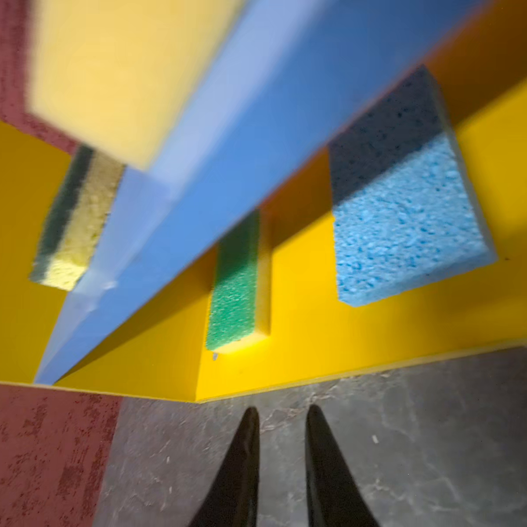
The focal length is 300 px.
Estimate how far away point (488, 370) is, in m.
0.13
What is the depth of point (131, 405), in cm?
46.7
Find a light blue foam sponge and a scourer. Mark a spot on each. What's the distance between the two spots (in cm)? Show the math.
Light blue foam sponge: pixel (410, 229), depth ≈ 14.6 cm
Scourer: pixel (240, 301), depth ≈ 24.3 cm
Difference across the image ≈ 10.6 cm
Depth difference = 24.3 - 14.6 = 9.7 cm
Distance = √(difference across the image² + depth difference²) = √(10.6² + 9.7²) = 14.4 cm
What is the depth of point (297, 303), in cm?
21.8
